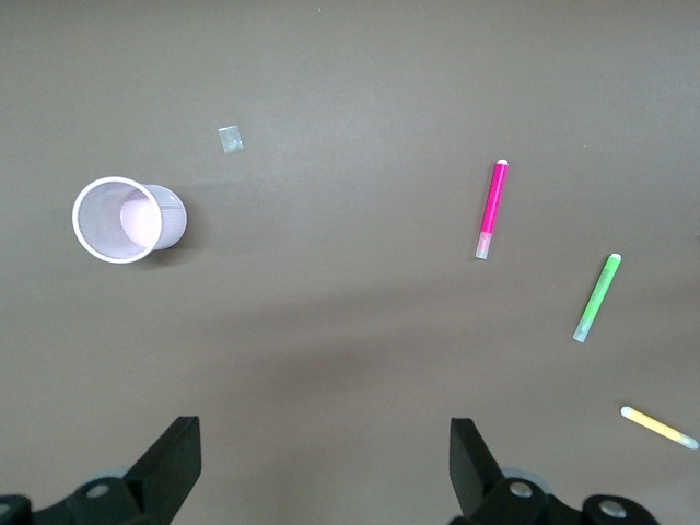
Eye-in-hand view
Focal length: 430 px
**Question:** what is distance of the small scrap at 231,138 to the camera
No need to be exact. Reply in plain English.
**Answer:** The range from the camera to the small scrap at 231,138 is 509 mm.

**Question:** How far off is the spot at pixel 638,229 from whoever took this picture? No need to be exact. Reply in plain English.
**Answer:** The spot at pixel 638,229 appears at a camera distance of 567 mm.

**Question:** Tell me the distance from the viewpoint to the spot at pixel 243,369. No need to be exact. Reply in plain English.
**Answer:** The spot at pixel 243,369 has a depth from the camera of 560 mm.

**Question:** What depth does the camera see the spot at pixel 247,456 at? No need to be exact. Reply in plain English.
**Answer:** Along the camera's viewing axis, the spot at pixel 247,456 is 581 mm out.

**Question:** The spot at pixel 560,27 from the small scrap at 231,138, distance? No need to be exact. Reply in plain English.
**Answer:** distance from the spot at pixel 560,27 to the small scrap at 231,138 is roughly 423 mm

